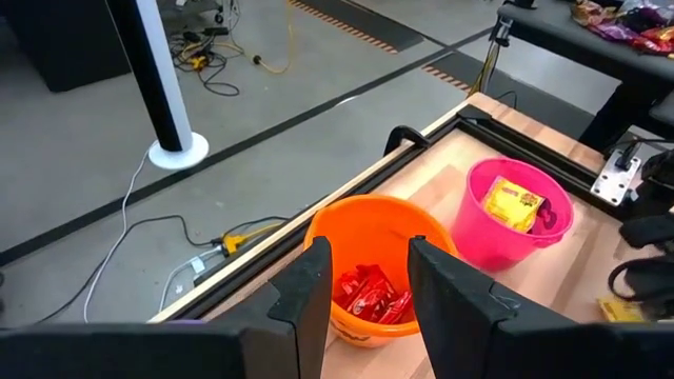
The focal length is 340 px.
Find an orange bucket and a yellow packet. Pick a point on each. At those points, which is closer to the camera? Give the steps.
Orange bucket: pixel (369, 224), depth ≈ 43.2 cm
Yellow packet: pixel (513, 203), depth ≈ 51.2 cm
Depths: 43.2 < 51.2
Closer to the camera: orange bucket
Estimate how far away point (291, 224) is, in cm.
52.8
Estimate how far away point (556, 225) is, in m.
0.47
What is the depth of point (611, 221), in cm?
61.0
